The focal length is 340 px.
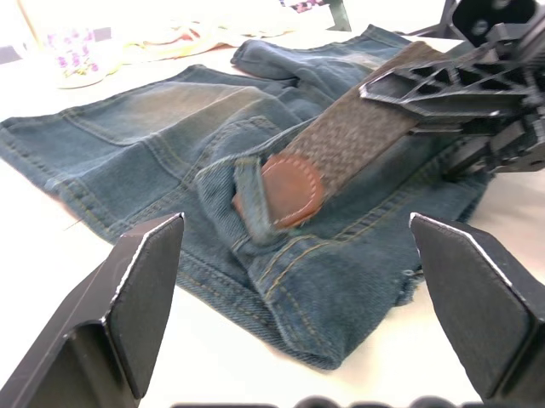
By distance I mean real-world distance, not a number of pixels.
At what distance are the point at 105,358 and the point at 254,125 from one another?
220mm

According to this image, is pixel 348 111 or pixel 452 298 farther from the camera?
pixel 348 111

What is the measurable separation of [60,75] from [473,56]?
1.487ft

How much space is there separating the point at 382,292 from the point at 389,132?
71 millimetres

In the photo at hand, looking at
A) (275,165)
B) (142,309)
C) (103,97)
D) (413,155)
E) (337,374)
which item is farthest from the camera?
(103,97)

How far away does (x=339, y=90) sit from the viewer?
328 mm

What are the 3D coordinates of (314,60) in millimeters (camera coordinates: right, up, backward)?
(48, 161, -372)

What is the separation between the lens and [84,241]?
19.9cm

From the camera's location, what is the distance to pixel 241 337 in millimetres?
145

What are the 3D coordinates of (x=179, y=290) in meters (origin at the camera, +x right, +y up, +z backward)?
(-0.045, -0.042, -0.165)

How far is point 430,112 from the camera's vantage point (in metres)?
0.15

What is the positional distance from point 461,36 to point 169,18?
20.22 inches

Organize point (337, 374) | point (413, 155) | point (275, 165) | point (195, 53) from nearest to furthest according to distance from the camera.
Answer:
point (337, 374) < point (275, 165) < point (413, 155) < point (195, 53)

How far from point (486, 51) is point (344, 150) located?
85 millimetres

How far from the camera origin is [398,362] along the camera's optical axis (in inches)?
5.23

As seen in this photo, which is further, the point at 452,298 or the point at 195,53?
the point at 195,53

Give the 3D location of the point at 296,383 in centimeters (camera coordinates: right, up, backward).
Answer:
(1.0, -6.9, -12.8)

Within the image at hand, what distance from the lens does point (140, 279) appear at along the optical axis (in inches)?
2.77

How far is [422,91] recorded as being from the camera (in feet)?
0.48

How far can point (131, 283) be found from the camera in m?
0.07

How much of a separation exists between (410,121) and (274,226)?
78 mm

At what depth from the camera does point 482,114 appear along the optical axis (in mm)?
148
